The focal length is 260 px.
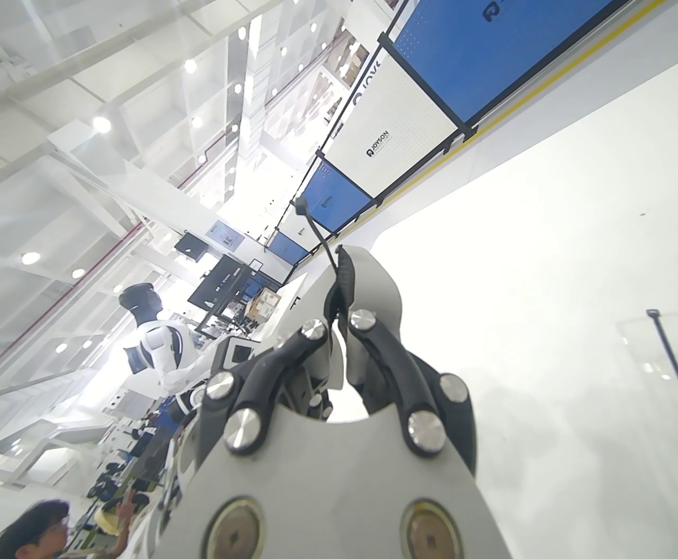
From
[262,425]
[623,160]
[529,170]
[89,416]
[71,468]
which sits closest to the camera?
[262,425]

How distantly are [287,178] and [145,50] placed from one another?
3044 mm

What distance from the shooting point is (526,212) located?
333 mm

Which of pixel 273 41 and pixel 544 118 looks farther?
pixel 273 41

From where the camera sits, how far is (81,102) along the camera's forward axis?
9.162 ft

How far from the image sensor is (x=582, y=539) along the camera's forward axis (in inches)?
5.67

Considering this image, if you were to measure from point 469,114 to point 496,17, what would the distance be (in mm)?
594

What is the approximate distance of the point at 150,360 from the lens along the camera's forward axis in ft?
4.57

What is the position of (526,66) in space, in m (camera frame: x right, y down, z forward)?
(1.286, -1.434, 1.685)

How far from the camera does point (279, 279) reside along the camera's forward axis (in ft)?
15.01

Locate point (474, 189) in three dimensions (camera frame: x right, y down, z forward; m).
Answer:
(0.255, -0.155, 0.467)

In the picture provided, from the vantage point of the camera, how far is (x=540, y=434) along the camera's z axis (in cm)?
19.1

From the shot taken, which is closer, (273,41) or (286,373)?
(286,373)

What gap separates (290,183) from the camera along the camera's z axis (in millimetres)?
5600

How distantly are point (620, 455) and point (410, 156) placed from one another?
2776 millimetres

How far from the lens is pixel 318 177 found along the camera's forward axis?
3.25 meters

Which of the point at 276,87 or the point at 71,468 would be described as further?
the point at 276,87

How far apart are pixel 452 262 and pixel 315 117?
6.61m

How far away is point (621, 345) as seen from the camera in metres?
0.18

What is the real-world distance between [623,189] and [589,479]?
27.0 cm

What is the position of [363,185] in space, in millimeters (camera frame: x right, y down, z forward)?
(261, -1076, 3057)

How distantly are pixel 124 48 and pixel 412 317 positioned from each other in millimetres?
4962

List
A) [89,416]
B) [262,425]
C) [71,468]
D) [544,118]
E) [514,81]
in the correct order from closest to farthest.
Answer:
[262,425] < [544,118] < [514,81] < [71,468] < [89,416]
